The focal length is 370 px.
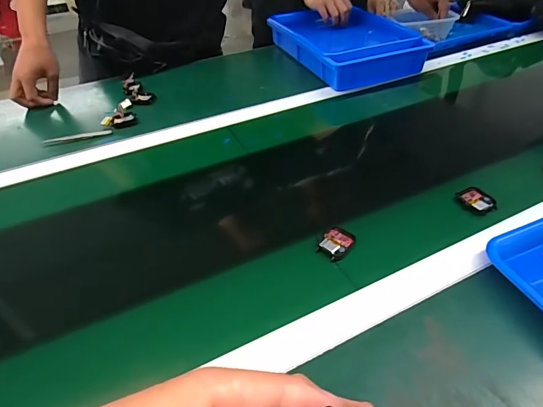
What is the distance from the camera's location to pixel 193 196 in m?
1.082

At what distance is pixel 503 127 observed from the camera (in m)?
1.164

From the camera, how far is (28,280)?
0.732 meters

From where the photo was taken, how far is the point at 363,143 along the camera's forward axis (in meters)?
1.468

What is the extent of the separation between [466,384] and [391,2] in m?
0.937

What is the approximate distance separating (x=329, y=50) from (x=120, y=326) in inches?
30.87

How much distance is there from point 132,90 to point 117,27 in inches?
5.81

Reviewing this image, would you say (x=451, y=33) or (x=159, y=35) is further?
(x=451, y=33)

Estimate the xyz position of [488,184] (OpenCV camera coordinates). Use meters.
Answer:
(0.308, -0.027, 0.520)

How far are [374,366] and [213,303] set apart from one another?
0.179 meters

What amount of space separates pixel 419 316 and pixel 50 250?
27.99 inches

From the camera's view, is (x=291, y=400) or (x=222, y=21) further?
(x=222, y=21)

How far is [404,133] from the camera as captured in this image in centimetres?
135.4

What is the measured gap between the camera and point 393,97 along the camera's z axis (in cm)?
74.5

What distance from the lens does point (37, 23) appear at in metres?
0.703

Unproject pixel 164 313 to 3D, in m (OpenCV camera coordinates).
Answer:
(-0.115, 0.119, 0.407)

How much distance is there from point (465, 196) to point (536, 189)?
10.7 cm

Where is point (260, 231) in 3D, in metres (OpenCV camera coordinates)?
(-0.040, 0.099, 1.316)

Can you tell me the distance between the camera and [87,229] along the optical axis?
2.744ft

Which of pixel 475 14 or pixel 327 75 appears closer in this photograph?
pixel 327 75

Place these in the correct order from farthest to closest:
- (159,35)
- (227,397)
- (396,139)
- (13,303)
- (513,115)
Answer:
(396,139), (513,115), (159,35), (13,303), (227,397)

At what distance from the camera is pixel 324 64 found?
0.752 meters

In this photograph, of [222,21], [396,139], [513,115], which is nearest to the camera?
[222,21]
